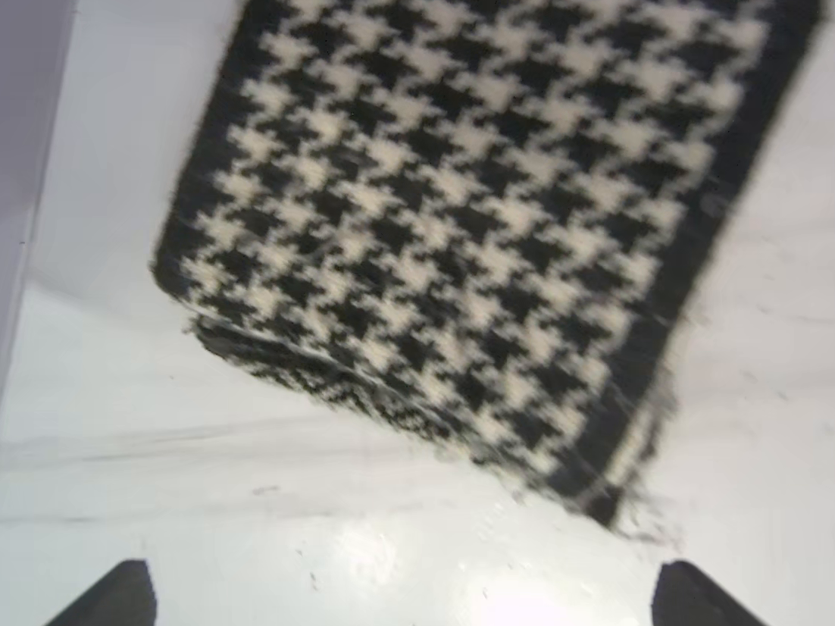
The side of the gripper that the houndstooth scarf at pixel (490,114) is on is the right.
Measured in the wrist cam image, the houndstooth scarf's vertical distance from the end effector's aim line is six centimetres up.
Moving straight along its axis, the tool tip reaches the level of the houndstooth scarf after fourteen centimetres.
